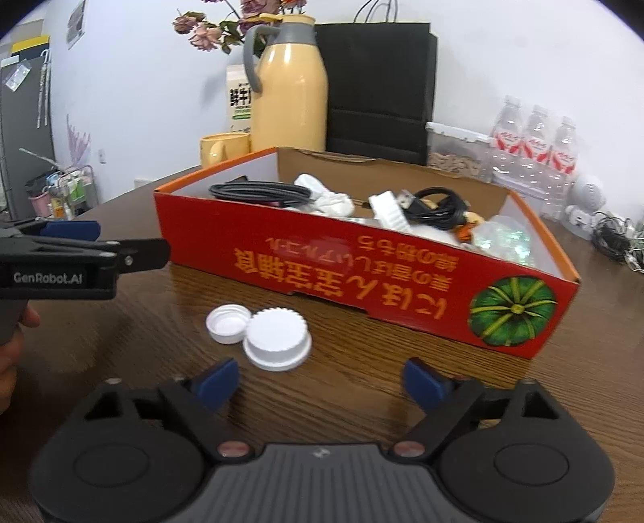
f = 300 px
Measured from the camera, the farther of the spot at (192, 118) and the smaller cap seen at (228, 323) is the spot at (192, 118).
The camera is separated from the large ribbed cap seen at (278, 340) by 170 mm.
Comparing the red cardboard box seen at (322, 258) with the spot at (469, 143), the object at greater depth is the spot at (469, 143).
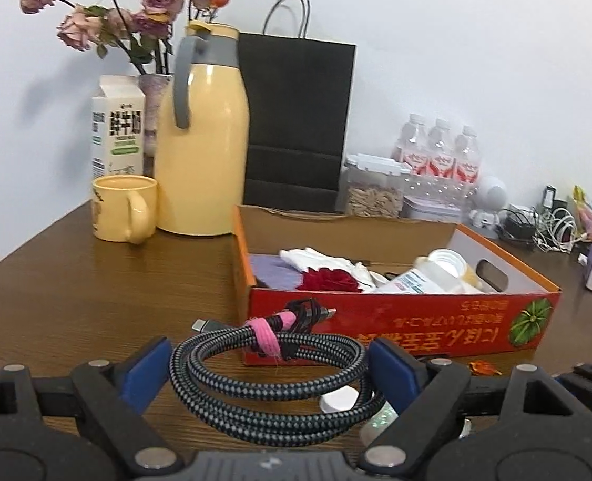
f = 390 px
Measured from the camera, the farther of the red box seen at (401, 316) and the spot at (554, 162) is the spot at (554, 162).
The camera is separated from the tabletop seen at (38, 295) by 344 mm.
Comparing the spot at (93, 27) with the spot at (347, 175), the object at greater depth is the spot at (347, 175).
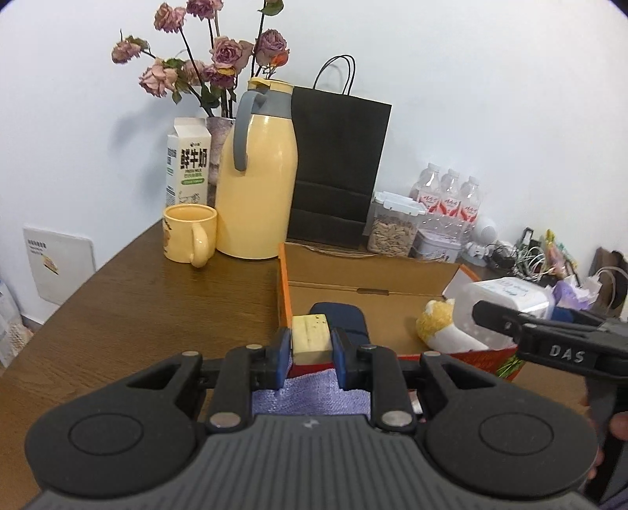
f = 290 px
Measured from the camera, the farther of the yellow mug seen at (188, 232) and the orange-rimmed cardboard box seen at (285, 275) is the yellow mug.
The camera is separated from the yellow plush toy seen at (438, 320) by 348 mm.
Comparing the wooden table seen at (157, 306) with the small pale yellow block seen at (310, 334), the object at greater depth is the wooden table.
